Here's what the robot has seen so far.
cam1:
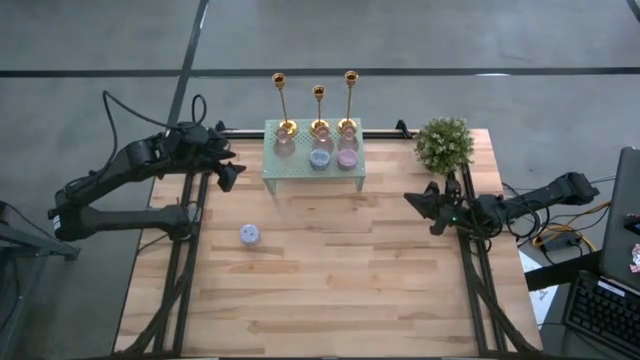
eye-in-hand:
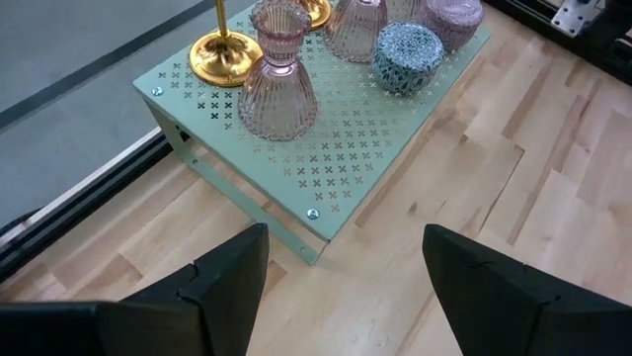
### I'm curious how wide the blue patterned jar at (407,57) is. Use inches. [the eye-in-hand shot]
2.3

